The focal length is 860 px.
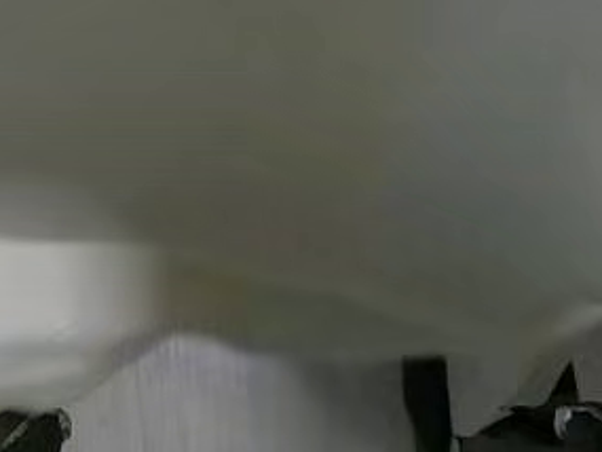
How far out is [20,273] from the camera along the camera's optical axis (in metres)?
0.097

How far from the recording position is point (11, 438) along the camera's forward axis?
9.8 cm

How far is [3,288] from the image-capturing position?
3.80 inches

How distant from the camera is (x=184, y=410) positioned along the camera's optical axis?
0.513m

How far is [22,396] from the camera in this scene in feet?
0.342

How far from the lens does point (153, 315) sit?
0.338ft

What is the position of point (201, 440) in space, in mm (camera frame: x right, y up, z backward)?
(-61, -130, -512)

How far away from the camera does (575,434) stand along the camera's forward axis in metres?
0.111

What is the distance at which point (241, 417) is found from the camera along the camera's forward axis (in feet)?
1.667

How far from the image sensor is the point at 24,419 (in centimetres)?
10.4
